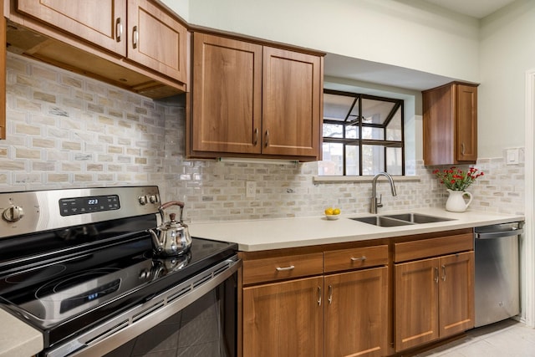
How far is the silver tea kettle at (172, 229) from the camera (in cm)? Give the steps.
Opposite edges: (170, 201), (169, 256)
True size: about 24.2 cm
Size in the image = sqrt((170 - 169)^2 + (256 - 201)^2) = 55 px
Focal length: about 260 px
Depth = focal length * true size / size in the image = 260 * 24.2 / 55 = 114.4 cm
